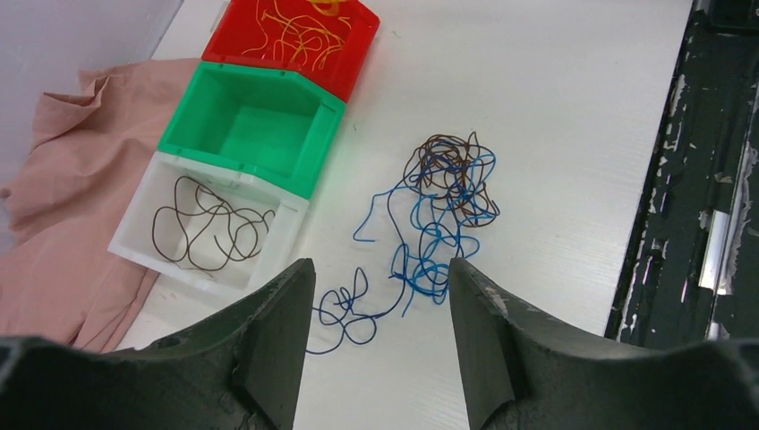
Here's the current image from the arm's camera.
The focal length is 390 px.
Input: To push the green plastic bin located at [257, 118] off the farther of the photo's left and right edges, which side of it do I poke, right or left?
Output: Left.
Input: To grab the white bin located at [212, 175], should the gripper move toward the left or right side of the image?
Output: Left.
